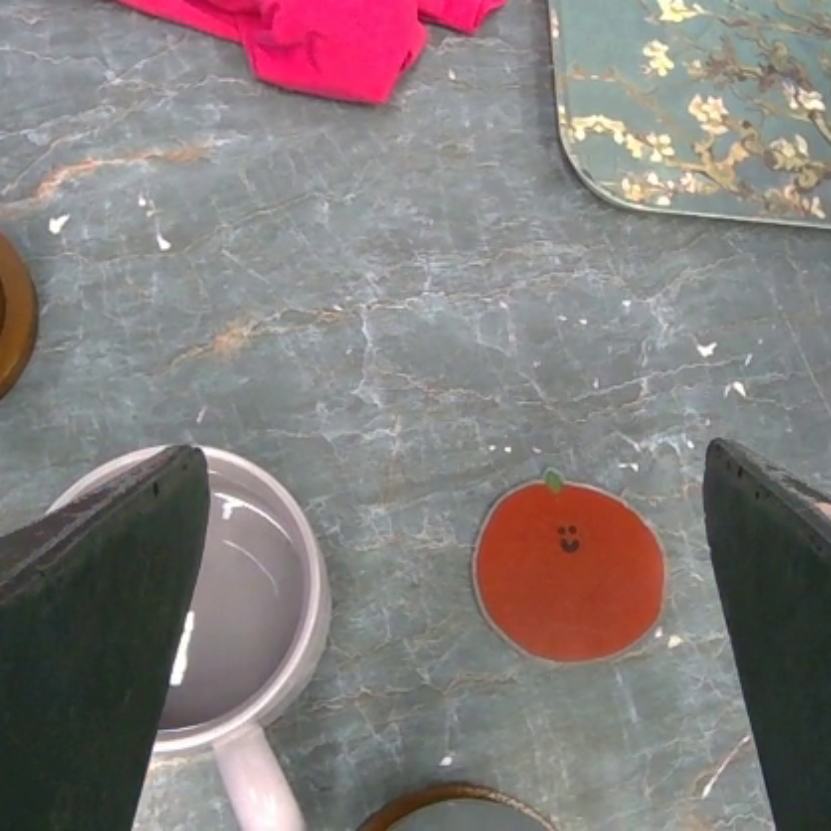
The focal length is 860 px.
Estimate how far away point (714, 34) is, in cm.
50.2
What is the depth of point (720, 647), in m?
0.38
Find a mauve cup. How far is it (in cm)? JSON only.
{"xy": [253, 641], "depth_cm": 33.8}
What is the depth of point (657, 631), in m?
0.38
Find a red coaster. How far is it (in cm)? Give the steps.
Location: (569, 561)
Endpoints: (481, 530), (657, 618)
Size in pixels = sqrt((657 - 481)^2 + (618 - 530)^2) = 197 px
True size ≈ 8.7 cm
Depth = focal length * true size / size in pixels = 860 * 8.7 / 197 = 38.0 cm
